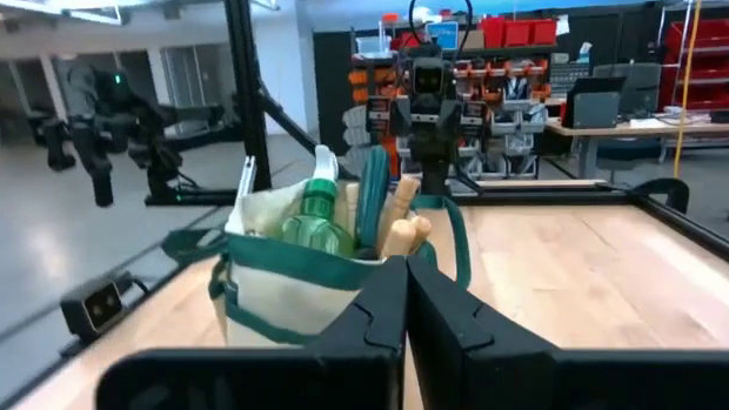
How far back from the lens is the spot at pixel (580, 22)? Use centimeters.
436.8 centimeters
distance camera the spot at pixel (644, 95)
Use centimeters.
290.5 centimeters
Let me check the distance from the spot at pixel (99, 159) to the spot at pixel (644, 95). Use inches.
139.6 inches
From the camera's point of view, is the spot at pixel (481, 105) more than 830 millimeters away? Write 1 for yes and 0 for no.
0
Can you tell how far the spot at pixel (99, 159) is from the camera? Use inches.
27.1 inches
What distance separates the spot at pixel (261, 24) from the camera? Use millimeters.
4782 millimeters
